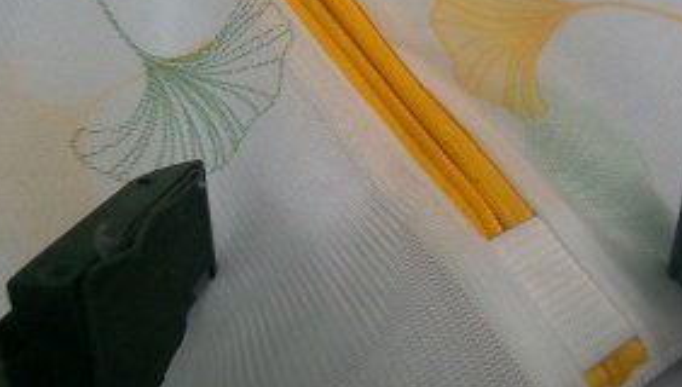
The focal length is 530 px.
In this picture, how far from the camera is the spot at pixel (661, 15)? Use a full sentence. In camera coordinates, the spot at pixel (661, 15) has a depth of 4.4 in.
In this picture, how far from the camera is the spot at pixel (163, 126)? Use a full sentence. In camera coordinates, the spot at pixel (163, 126) has a depth of 4.6 in.
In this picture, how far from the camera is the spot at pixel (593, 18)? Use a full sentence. In camera coordinates, the spot at pixel (593, 18) has a depth of 4.5 in.
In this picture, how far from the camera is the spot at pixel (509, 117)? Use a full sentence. In camera coordinates, the spot at pixel (509, 117) has a depth of 4.3 in.
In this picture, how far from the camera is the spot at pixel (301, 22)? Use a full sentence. In camera coordinates, the spot at pixel (301, 22) has a depth of 4.8 in.
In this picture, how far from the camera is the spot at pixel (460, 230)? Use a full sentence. In camera coordinates, the spot at pixel (460, 230) has a depth of 3.4 in.
